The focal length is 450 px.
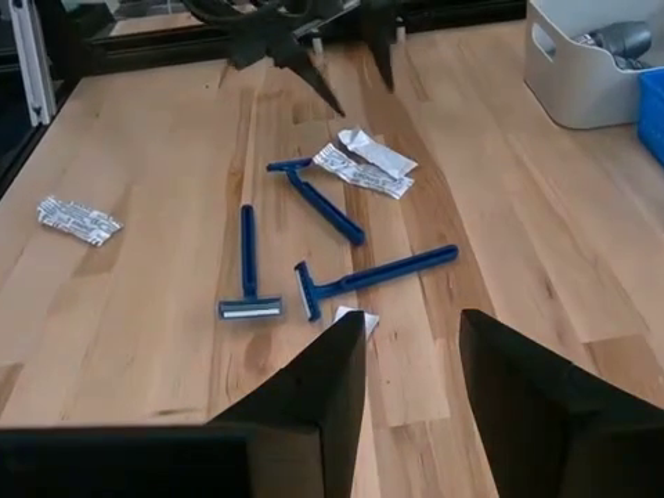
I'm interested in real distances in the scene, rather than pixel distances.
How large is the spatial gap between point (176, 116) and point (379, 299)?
1.112ft

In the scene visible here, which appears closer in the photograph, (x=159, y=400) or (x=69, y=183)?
(x=159, y=400)

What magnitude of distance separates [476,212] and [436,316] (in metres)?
0.10

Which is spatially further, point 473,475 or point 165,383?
point 165,383

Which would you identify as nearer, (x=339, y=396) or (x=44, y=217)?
(x=339, y=396)

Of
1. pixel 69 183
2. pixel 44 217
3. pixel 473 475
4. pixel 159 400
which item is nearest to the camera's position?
pixel 473 475

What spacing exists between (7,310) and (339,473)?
1.195 feet

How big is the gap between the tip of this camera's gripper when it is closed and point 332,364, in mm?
39

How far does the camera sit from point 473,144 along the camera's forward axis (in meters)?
0.40

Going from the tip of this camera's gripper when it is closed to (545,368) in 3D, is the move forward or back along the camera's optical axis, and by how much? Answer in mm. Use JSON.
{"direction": "back", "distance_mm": 38}

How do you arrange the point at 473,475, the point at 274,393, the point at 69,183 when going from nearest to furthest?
the point at 274,393 → the point at 473,475 → the point at 69,183

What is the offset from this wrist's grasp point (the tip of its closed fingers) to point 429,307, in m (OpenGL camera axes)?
(0.044, -0.021, -0.186)

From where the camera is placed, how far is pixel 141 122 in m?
0.51

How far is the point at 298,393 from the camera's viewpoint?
0.07 metres

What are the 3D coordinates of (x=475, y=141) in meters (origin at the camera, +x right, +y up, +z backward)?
(0.134, 0.100, -0.407)

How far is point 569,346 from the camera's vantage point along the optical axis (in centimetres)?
25.8

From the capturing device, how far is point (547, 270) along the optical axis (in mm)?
298

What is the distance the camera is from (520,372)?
0.226 feet

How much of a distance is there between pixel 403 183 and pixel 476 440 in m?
0.22

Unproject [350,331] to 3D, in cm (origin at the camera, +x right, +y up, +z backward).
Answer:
(0.4, -1.7, -9.1)

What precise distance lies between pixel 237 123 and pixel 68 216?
181 mm

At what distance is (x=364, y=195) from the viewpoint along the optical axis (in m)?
0.38

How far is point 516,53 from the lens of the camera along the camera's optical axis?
0.51m

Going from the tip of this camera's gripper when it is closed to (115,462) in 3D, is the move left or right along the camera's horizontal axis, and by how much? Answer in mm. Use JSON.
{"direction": "left", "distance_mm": 38}

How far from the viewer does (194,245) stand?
1.203 feet

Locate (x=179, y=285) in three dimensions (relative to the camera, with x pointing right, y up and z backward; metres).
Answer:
(-0.111, -0.027, -0.339)
